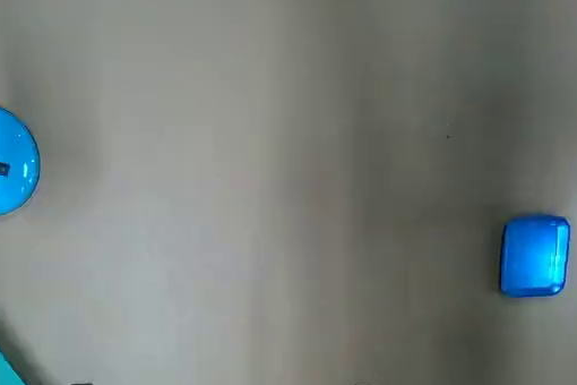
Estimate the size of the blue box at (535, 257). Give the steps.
Actual size ≈ 10.4 cm
Edges: (535, 215), (535, 296)
Apparent size = 296 - 215 = 81 px
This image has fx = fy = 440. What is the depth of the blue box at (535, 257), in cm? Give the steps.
Distance from the camera = focal length × actual size / apparent size = 440 × 10.4 / 81 = 56.5 cm
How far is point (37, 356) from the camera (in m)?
0.609
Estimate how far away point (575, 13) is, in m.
0.539
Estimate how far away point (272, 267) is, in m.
0.590
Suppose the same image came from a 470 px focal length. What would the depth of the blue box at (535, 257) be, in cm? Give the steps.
Distance from the camera = focal length × actual size / apparent size = 470 × 10.4 / 81 = 60.3 cm
